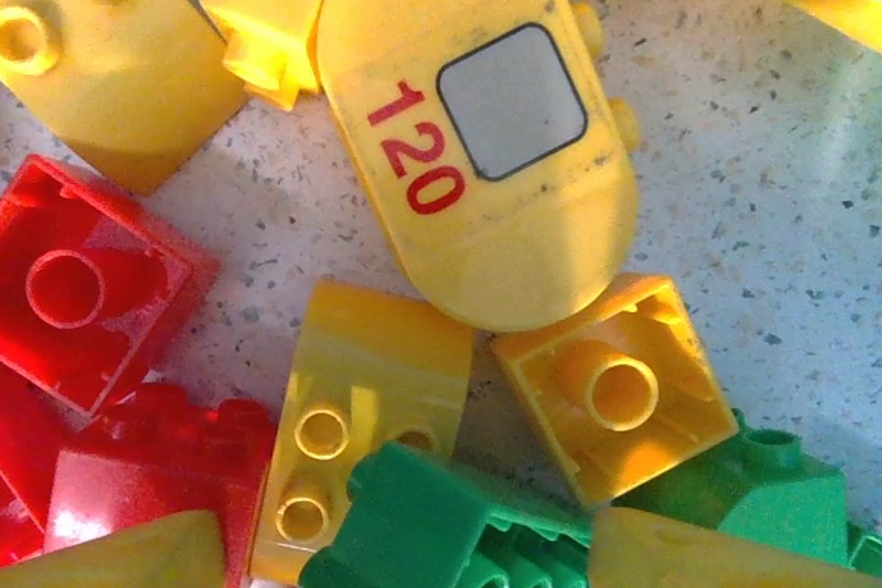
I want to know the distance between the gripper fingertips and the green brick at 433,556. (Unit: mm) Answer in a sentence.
From the fingertips, the distance to the green brick at 433,556 comes to 21 mm.
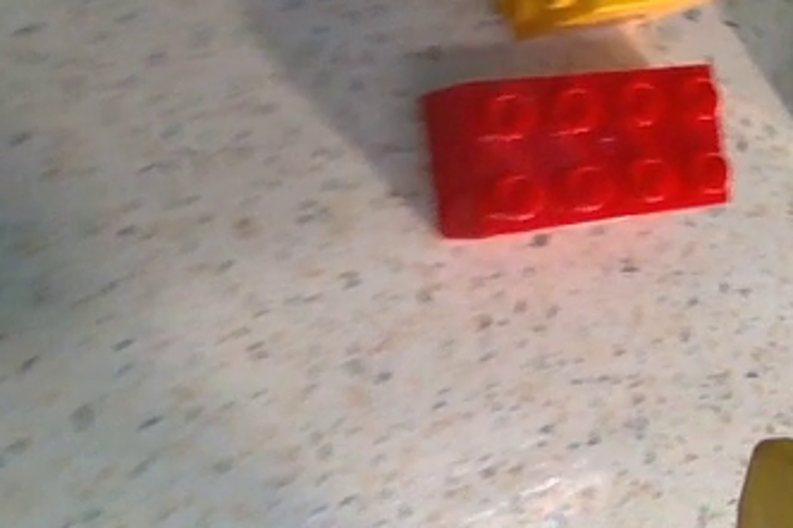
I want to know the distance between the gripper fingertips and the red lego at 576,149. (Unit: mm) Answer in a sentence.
From the fingertips, the distance to the red lego at 576,149 comes to 114 mm.
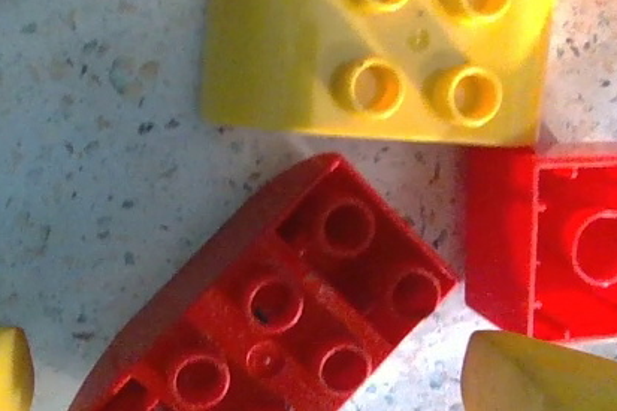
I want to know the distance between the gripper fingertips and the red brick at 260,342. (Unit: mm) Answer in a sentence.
From the fingertips, the distance to the red brick at 260,342 comes to 4 mm.
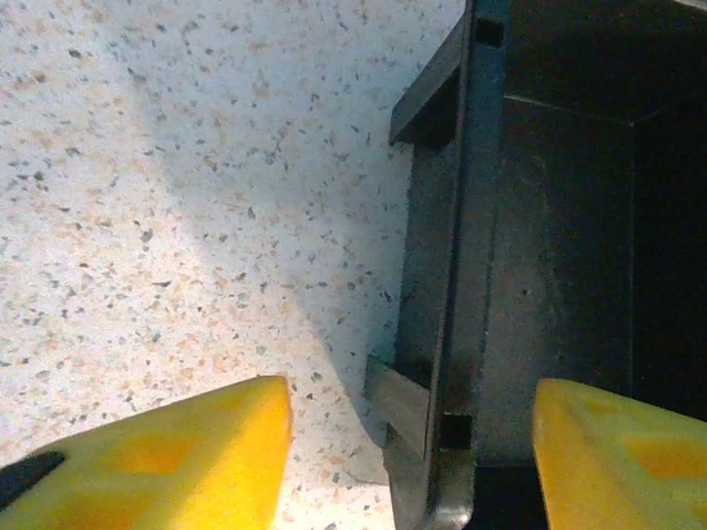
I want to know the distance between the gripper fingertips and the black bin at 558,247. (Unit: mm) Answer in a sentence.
From the fingertips, the distance to the black bin at 558,247 comes to 125 mm.
